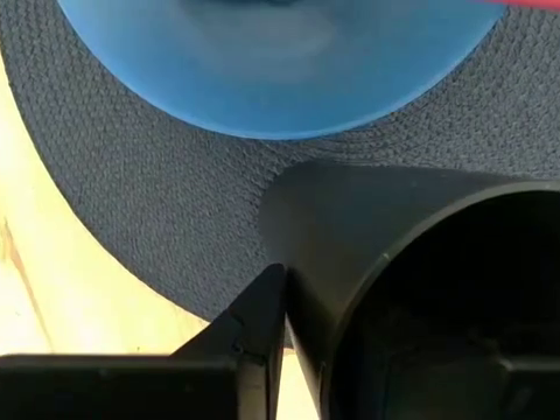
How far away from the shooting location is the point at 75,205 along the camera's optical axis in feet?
0.694

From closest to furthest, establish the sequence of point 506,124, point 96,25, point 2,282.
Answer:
point 96,25 < point 506,124 < point 2,282

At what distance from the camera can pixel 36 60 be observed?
19.7 cm

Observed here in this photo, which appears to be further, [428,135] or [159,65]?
[428,135]

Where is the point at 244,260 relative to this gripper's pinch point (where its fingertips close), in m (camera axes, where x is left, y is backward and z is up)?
(0.026, -0.102, -0.010)

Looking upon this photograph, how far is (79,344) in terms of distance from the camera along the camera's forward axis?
0.228 metres

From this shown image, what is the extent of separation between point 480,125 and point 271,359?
0.181 m

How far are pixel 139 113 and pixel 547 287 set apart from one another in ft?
0.629

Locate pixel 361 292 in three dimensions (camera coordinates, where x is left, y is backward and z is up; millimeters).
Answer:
(-15, -71, -15)

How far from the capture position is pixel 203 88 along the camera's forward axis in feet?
0.483

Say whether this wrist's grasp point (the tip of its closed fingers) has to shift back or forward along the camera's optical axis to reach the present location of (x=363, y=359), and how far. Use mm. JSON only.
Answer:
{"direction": "back", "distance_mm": 40}

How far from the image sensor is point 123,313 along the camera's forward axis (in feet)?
0.731

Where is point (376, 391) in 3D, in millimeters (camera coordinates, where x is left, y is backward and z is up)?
(-16, -65, -31)

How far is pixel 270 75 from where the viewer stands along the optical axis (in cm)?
16.6

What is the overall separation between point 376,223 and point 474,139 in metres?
0.143

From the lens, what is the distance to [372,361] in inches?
2.57

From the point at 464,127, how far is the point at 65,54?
0.213m

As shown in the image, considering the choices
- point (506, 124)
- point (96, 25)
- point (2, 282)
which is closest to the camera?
point (96, 25)

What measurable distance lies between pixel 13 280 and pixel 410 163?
24.3cm

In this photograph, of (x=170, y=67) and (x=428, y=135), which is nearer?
(x=170, y=67)

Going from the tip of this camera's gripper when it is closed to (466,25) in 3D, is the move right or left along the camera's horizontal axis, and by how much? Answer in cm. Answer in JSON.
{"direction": "right", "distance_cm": 5.6}

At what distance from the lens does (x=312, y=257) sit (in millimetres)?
95

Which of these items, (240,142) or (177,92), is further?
(240,142)

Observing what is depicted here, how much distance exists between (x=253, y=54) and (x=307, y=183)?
0.242 feet

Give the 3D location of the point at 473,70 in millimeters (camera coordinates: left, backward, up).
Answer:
(-96, -190, 69)

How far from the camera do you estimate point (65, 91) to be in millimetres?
200

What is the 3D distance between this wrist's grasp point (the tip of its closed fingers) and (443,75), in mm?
82
